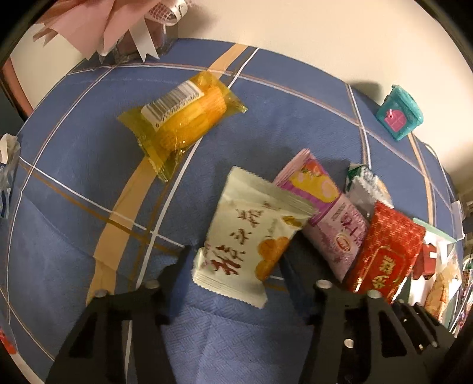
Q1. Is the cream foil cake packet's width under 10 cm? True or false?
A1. true

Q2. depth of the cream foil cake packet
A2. about 11.5 cm

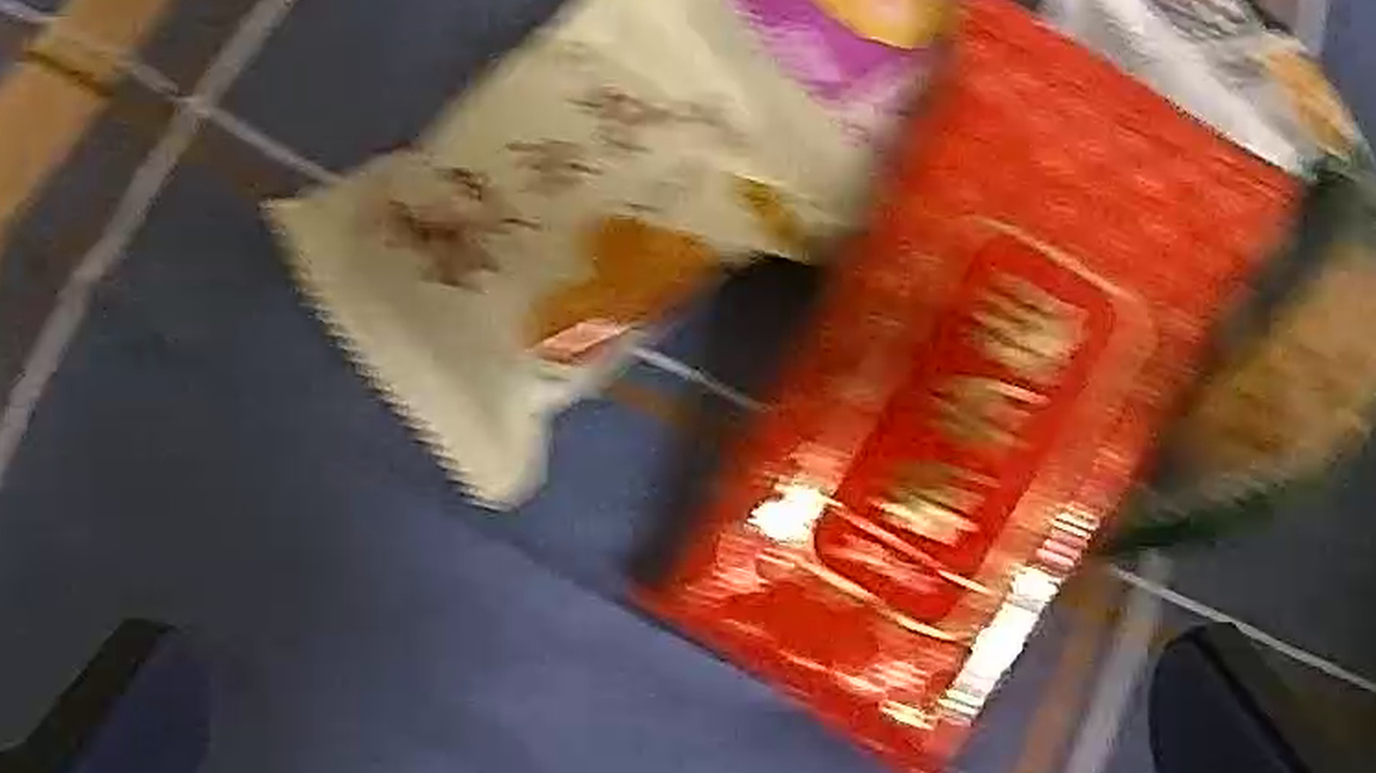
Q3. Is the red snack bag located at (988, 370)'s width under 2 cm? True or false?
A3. false

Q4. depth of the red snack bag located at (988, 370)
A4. about 16.4 cm

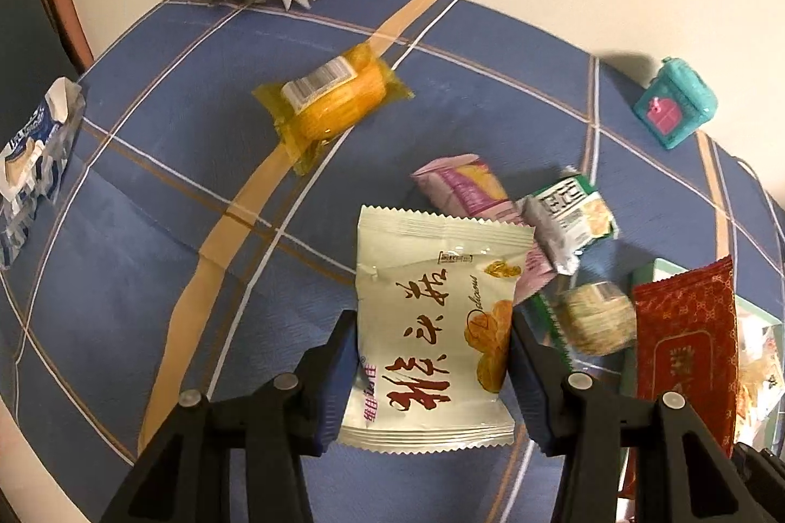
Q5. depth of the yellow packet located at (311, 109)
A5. about 20.0 cm

